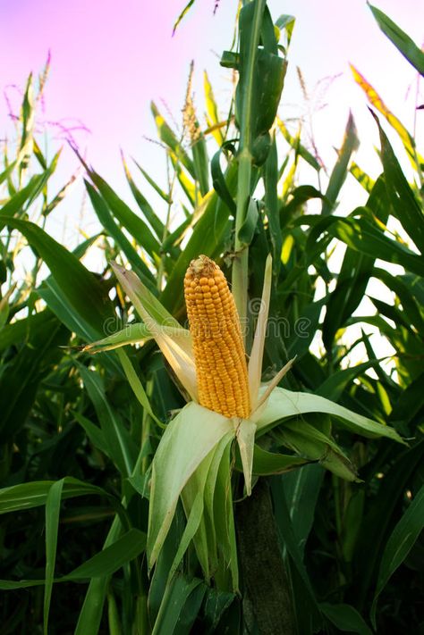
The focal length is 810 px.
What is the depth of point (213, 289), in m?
0.811
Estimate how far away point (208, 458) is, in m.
0.820
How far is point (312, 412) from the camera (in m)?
0.883
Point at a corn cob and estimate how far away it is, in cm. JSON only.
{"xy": [216, 339], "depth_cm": 83.0}
